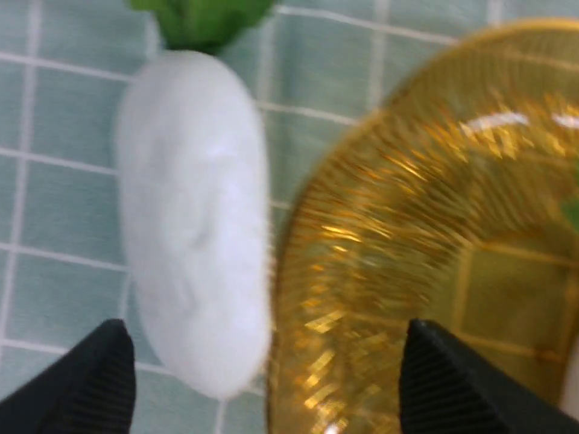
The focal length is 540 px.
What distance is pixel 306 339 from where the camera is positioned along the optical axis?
21.2 centimetres

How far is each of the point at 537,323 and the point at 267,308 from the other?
0.13 meters

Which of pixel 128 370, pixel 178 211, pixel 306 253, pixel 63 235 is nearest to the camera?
pixel 128 370

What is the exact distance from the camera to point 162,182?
17.8 centimetres

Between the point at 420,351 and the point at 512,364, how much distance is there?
0.16 m

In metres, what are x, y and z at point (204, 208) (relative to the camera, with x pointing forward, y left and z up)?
(0.178, 0.028, 0.003)

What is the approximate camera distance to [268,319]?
7.42 inches

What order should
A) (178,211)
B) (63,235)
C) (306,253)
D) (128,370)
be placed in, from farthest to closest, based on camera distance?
(63,235)
(306,253)
(178,211)
(128,370)

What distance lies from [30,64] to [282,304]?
14.2cm

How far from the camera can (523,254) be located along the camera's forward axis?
24.0 cm

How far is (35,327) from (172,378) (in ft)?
0.20

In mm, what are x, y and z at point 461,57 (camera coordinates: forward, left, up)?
(195, -60, 56)

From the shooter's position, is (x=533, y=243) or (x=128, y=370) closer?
(x=128, y=370)

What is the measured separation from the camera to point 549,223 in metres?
0.24

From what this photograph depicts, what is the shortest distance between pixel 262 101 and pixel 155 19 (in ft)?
0.18

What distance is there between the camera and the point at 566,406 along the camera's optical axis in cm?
22.1

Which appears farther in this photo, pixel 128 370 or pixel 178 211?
pixel 178 211

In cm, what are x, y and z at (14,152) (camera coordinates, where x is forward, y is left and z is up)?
(22.0, 11.4, 2.7)

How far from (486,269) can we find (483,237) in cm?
1.4

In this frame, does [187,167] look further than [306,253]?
No

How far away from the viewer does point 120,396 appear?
104 millimetres

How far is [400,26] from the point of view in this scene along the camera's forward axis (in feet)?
0.76

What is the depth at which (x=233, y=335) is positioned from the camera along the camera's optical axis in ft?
0.59
